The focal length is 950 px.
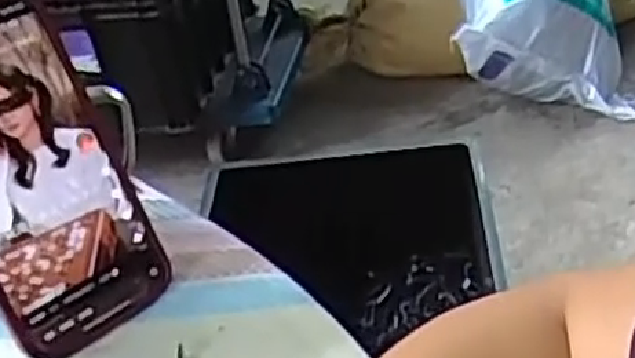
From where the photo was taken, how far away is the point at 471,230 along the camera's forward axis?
5.045ft

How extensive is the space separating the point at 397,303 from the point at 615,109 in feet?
2.92

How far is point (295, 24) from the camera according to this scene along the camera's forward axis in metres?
2.28

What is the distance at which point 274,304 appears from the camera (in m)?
0.47

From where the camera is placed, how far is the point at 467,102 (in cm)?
226.8

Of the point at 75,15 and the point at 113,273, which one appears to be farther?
the point at 75,15

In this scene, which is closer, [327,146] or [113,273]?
[113,273]

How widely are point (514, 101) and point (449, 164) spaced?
826 mm

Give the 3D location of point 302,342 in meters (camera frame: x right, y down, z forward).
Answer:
(-0.006, 0.074, 0.440)

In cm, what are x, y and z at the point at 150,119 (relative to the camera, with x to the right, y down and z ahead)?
(-33.2, -12.3, 195.4)

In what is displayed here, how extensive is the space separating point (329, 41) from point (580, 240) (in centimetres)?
88.5

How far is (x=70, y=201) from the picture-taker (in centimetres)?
45.7

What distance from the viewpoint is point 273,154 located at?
2.18m

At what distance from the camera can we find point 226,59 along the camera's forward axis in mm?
2137

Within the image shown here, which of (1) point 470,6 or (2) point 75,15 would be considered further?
(1) point 470,6

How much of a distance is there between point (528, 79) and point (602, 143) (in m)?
0.22

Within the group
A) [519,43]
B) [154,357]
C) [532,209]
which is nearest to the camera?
[154,357]

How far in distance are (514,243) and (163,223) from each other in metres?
1.33

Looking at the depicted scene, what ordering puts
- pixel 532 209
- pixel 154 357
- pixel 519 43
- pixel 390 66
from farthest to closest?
pixel 390 66, pixel 519 43, pixel 532 209, pixel 154 357

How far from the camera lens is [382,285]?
1557 mm

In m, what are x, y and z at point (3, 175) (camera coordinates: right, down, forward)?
(-0.138, -0.002, 0.440)

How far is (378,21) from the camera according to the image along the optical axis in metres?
2.36

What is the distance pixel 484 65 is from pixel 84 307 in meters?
1.71
